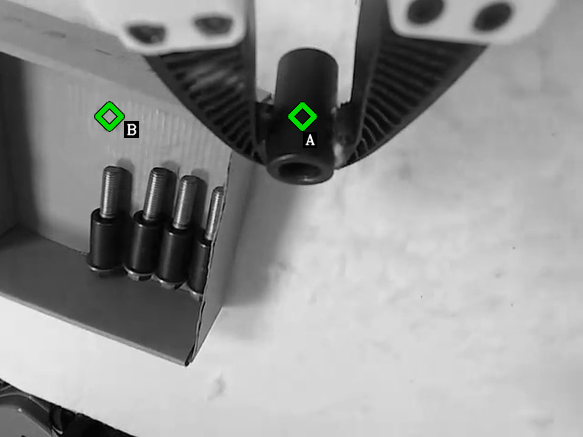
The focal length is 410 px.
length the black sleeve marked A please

I make the black sleeve marked A about 4.5 cm.

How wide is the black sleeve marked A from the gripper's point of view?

1.9 cm, roughly.

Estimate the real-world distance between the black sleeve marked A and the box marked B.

About 13.9 cm, straight-line.

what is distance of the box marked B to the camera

21.9 cm or so.

